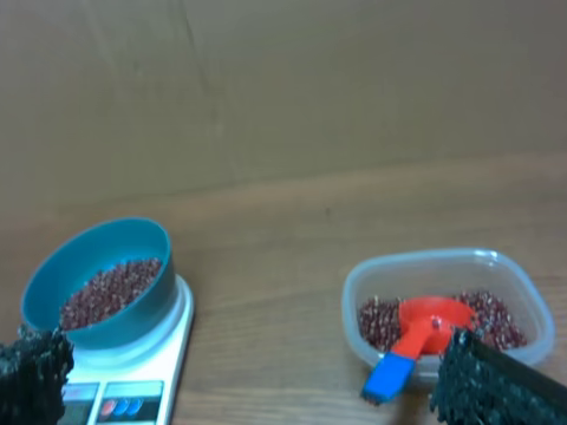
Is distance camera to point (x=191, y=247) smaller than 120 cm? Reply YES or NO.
YES
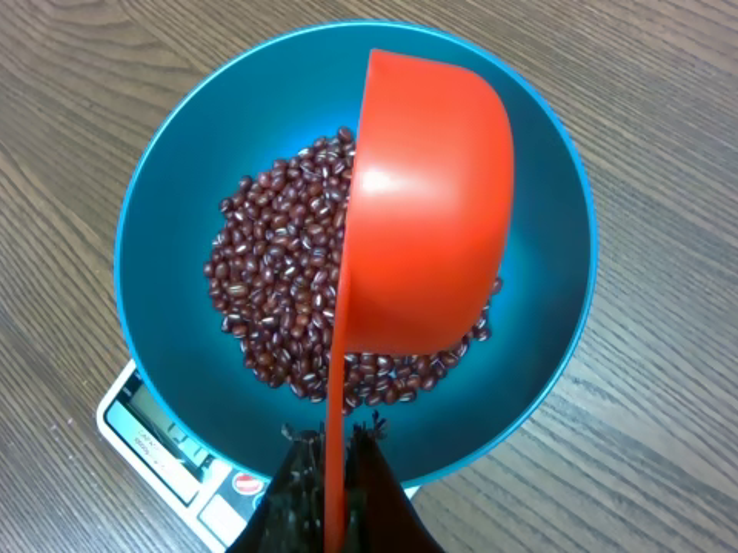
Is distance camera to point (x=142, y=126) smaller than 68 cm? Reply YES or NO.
YES
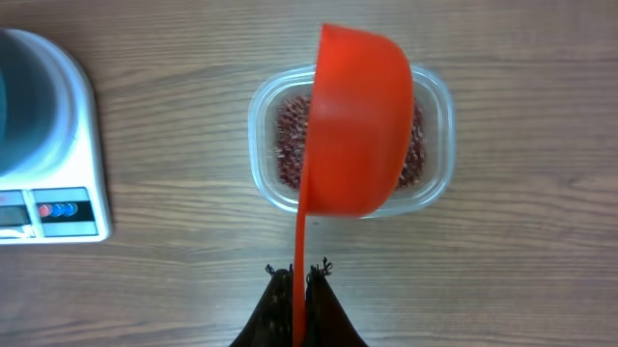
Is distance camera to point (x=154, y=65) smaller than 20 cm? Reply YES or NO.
NO
